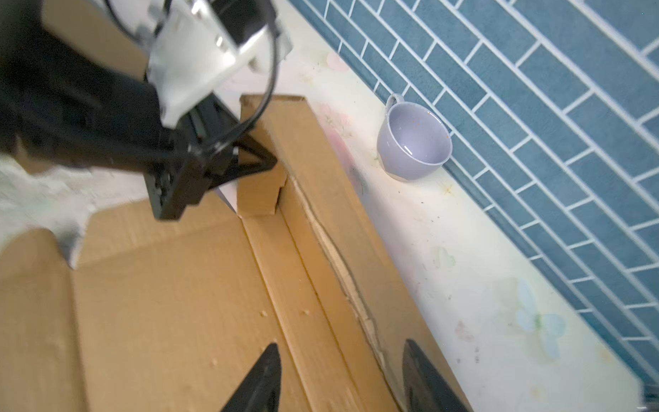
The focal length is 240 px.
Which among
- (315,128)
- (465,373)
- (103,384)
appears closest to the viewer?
(315,128)

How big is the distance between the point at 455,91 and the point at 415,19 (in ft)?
0.447

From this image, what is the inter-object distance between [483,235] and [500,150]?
14.6 cm

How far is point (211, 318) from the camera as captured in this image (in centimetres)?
25.6

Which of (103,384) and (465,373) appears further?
(465,373)

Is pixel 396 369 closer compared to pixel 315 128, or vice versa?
pixel 396 369

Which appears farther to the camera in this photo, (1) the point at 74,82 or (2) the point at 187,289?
(2) the point at 187,289

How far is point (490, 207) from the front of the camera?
0.481 m

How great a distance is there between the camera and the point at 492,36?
1.193ft

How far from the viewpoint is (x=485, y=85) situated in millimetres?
397

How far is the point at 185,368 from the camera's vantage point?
0.233 meters

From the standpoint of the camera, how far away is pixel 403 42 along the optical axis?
0.465 m

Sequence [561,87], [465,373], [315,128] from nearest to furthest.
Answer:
[315,128], [465,373], [561,87]

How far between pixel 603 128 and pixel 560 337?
1.033 feet

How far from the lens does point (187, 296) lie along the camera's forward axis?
0.260 meters

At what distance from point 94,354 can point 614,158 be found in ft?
2.118

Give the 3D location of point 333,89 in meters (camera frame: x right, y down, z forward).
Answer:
(0.010, -0.215, 0.487)

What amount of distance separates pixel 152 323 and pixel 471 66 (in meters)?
0.547

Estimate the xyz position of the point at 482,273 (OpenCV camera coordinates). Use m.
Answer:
(0.258, 0.107, 0.393)

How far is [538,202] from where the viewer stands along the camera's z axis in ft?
1.359

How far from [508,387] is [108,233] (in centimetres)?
53.2

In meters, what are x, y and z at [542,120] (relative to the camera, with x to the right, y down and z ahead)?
(0.327, -0.123, 0.362)

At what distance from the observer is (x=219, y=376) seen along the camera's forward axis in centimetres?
23.6
